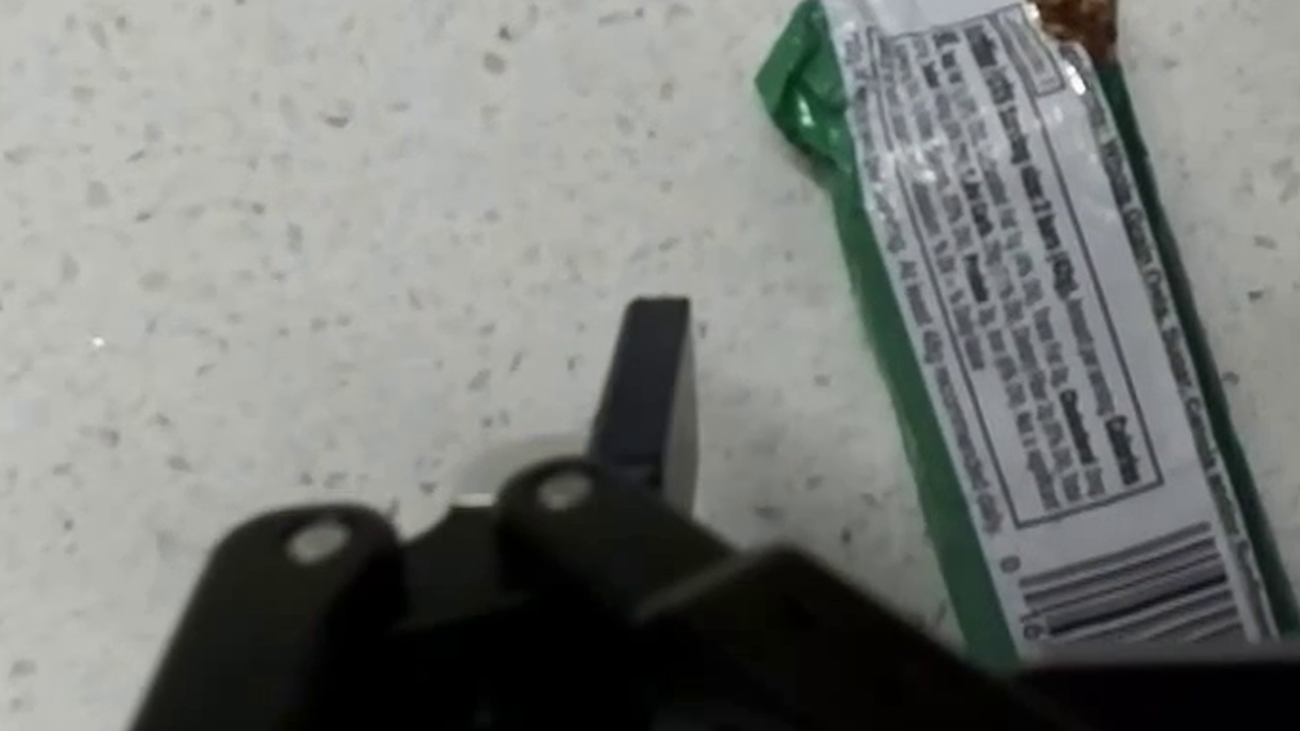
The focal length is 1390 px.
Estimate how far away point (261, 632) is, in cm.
9.6
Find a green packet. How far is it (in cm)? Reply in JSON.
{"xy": [943, 82], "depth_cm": 17.7}
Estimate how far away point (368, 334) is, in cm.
19.6
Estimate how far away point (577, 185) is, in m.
0.20
